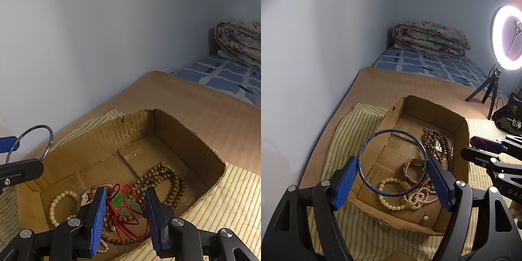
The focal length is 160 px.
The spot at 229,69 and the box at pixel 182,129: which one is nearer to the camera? the box at pixel 182,129
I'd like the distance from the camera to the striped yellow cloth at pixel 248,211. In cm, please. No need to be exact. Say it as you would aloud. eighteen centimetres
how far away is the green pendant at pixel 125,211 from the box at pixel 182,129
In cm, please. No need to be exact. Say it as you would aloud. fourteen centimetres
